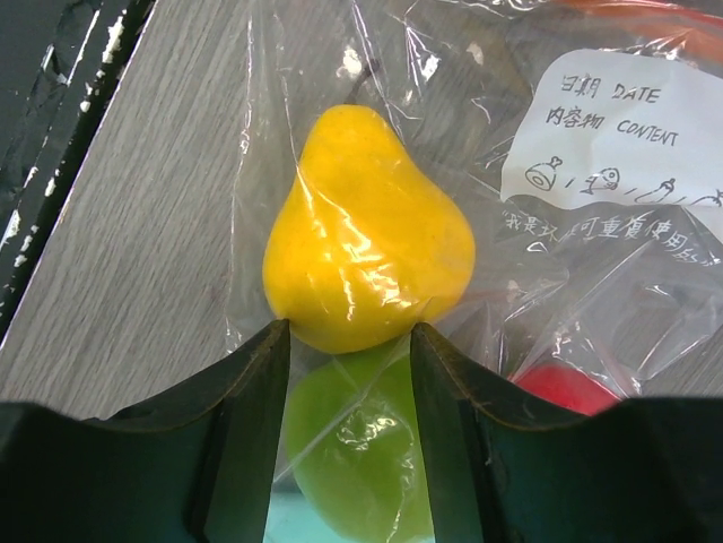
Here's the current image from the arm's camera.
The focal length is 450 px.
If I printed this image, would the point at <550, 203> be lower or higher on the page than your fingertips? higher
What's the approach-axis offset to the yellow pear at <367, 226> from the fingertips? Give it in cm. 1.5 cm
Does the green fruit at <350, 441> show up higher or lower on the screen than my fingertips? lower
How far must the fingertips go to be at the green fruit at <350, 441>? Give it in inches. 1.5 in
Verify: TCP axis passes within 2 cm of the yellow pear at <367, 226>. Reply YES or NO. NO
